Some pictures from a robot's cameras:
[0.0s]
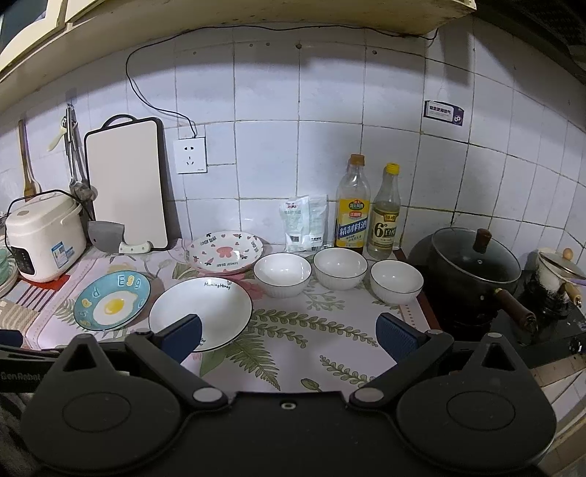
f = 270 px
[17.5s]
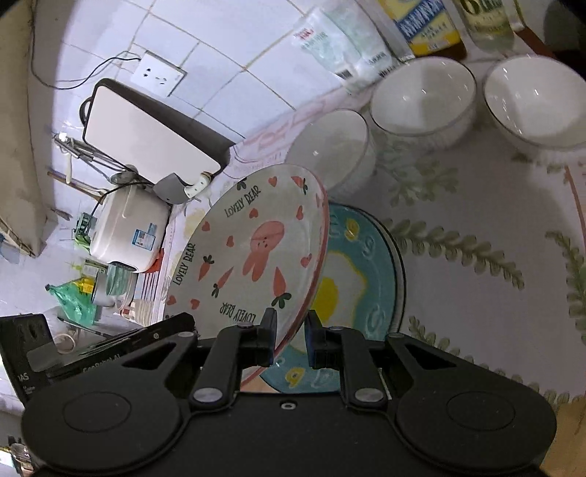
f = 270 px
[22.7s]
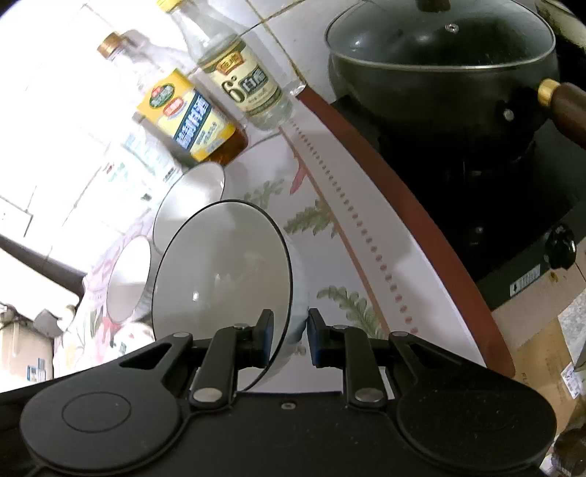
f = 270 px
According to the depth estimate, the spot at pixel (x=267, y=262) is 6.6 inches from the camera.
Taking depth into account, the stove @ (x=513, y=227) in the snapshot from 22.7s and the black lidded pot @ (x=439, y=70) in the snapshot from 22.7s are 6.5 inches apart.
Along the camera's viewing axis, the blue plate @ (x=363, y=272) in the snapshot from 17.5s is 9.4 inches out.
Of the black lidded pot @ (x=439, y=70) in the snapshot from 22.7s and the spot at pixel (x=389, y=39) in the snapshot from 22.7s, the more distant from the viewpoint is the spot at pixel (x=389, y=39) in the snapshot from 22.7s.
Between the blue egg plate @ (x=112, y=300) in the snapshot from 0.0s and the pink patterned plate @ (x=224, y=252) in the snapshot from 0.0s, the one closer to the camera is the blue egg plate.
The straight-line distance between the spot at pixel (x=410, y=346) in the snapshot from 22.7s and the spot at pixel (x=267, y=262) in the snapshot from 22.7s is 4.2 inches.
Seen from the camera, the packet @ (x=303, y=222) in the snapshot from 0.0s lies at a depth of 26.6 inches.
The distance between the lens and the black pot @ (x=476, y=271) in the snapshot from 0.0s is 18.4 inches.
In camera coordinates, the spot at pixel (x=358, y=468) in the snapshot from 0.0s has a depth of 1.4 inches.
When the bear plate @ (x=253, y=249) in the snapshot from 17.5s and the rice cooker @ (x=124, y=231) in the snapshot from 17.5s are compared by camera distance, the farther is the rice cooker.
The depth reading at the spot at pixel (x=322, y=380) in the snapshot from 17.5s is 9.5 inches.
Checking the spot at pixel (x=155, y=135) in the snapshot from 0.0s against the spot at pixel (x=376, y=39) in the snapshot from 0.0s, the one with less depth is the spot at pixel (x=376, y=39) in the snapshot from 0.0s.
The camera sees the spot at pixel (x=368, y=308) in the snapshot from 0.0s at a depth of 21.2 inches.
